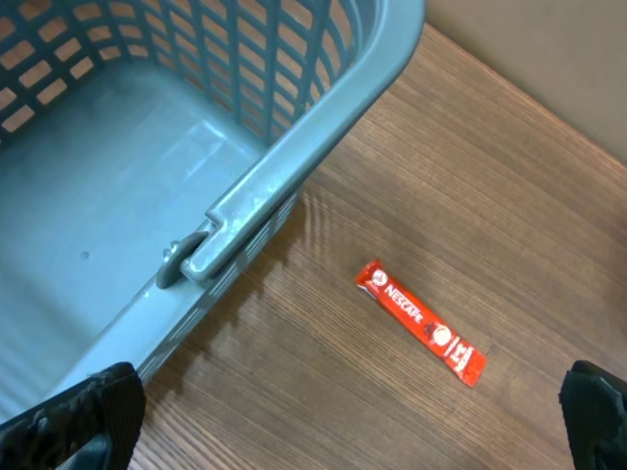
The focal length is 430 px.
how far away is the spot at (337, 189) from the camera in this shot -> roughly 45.0 centimetres
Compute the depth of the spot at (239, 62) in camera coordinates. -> roughly 33.2 centimetres
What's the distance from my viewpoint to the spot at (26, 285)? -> roughly 38.1 centimetres
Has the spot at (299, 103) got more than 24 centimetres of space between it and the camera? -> yep
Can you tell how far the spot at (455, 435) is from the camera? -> roughly 39.2 centimetres
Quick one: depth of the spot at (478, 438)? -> roughly 39.2 centimetres
